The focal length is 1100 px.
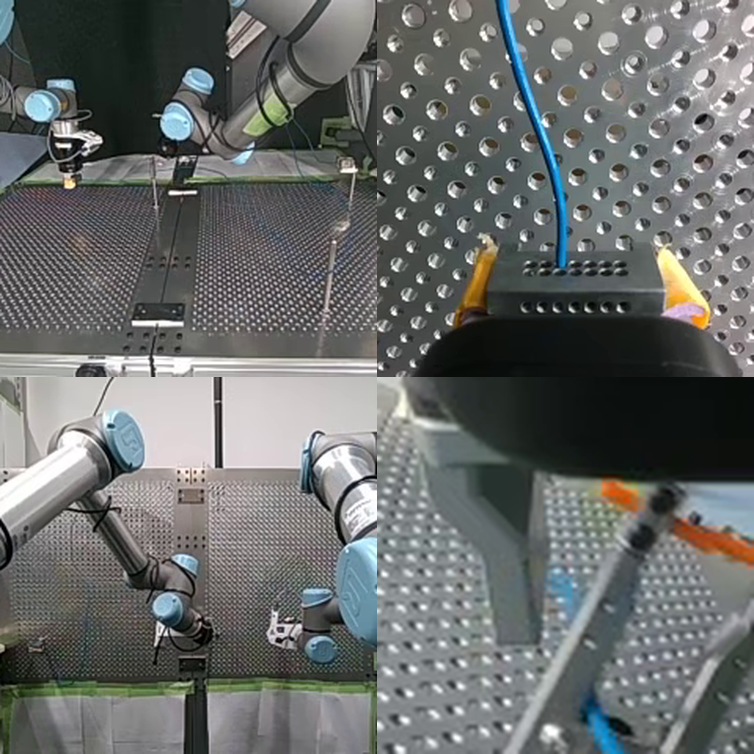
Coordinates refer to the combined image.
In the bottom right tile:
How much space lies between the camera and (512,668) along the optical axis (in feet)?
1.579

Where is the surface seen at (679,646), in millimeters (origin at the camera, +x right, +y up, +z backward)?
(62, -44, -592)

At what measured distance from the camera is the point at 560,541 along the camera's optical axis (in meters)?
0.664

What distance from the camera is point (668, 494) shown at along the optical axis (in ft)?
0.571

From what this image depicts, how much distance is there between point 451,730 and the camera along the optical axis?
0.414 metres

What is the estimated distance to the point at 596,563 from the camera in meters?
0.656

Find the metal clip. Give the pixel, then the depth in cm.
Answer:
(712, 694), 18.7 cm

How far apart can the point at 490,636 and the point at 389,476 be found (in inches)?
6.73

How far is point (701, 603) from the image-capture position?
2.218ft

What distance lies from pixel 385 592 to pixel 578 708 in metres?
0.321

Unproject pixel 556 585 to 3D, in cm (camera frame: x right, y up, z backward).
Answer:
(-0.5, -1.1, -59.5)

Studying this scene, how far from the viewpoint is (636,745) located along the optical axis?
0.191 metres

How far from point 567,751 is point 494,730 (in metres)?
0.241

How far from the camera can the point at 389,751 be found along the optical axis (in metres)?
0.391
